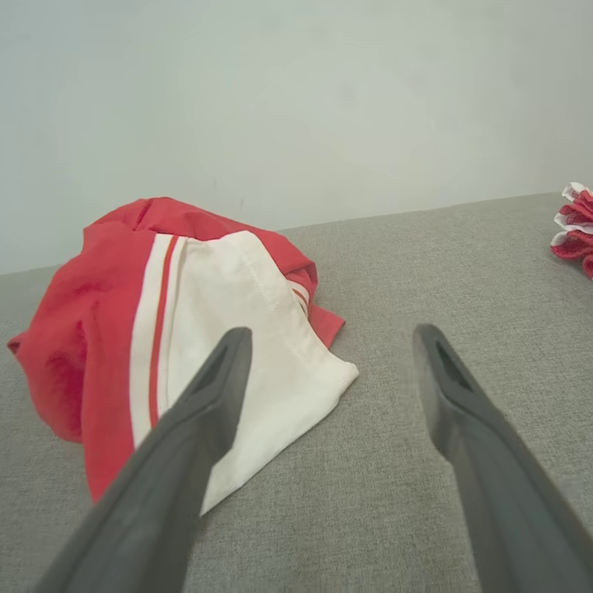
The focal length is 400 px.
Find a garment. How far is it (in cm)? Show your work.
Location: (157, 289)
Edge pixels: (58, 434), (302, 255)
Size in pixels = √((302 − 58)² + (434 − 255)²) = 303 px
Actual size ≈ 17.4 cm
Depth = focal length × actual size ÷ size in pixels = 400 × 17.4 ÷ 303 = 23.0 cm
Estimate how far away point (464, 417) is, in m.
0.080
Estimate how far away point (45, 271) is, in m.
0.459
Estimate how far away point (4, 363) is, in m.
0.293
